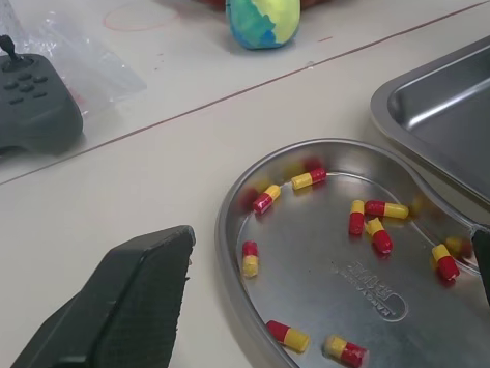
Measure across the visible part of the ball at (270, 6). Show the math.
Actual size ≈ 6.2 cm
Endpoints: (226, 6), (299, 6)
Size in the image = 299 - 226 = 73 px
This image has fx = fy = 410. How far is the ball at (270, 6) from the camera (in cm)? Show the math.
Depth = focal length * actual size / size in the image = 410 * 6.2 / 73 = 34.8 cm
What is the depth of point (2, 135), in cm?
24.1
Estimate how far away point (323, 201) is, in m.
0.231
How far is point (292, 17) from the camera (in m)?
0.341
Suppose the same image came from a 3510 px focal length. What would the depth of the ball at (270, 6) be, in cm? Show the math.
Depth = focal length * actual size / size in the image = 3510 * 6.2 / 73 = 298.1 cm
